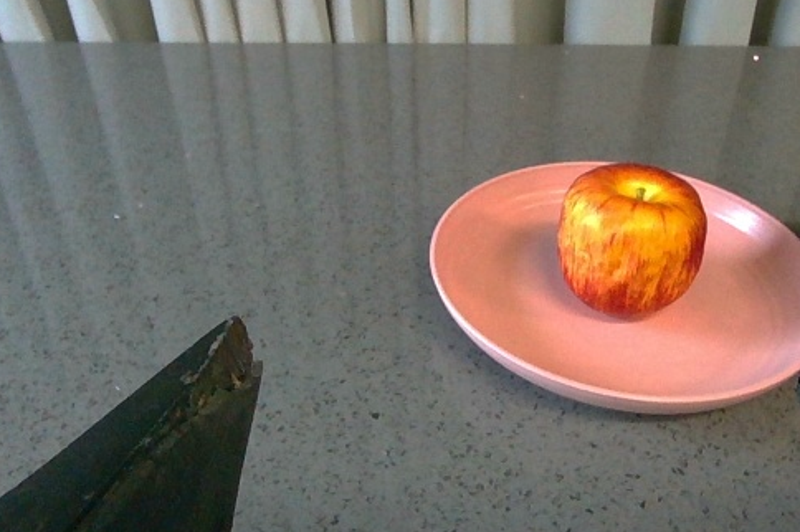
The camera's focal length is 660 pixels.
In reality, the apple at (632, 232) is seven centimetres wide.
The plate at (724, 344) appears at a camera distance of thirty-one centimetres.
